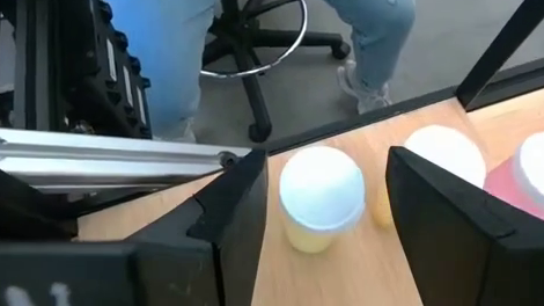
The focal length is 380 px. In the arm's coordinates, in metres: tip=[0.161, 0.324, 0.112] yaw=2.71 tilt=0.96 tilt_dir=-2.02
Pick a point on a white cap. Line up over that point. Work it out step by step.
White cap: pixel (323, 186)
Going straight down, the gripper lands at: (327, 172)
Offset right in the image ≈ -0.001 m
Offset up in the image ≈ -0.004 m
Image right, in the arm's axes = (cos(yaw), sin(yaw)) = (cos(2.71), sin(2.71)) = (-0.908, 0.418)
Image up, in the arm's axes = (-sin(yaw), cos(yaw)) = (-0.418, -0.908)
Move = offset right × image right + offset up × image up = -0.001 × (-0.908, 0.418) + (-0.004) × (-0.418, -0.908) = (0.003, 0.003) m
Target = tip + move = (0.161, 0.324) + (0.003, 0.003) = (0.164, 0.327) m
Distance to move = √(0.003² + 0.003²) = 0.004 m
Already lined up (within 0.02 m)? 0.004 < 0.02, so yes
